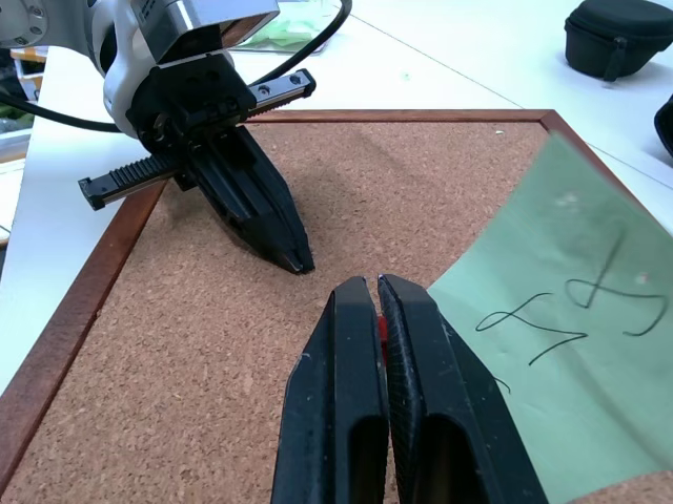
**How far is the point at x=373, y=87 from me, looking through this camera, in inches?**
Approx. 15.4 in

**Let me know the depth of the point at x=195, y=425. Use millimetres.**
Approx. 142 mm

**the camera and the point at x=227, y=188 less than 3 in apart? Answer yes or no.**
No

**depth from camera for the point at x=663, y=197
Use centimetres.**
Approx. 25.6 cm

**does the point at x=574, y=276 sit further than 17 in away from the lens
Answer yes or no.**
No

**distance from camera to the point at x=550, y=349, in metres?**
Approx. 0.154 m

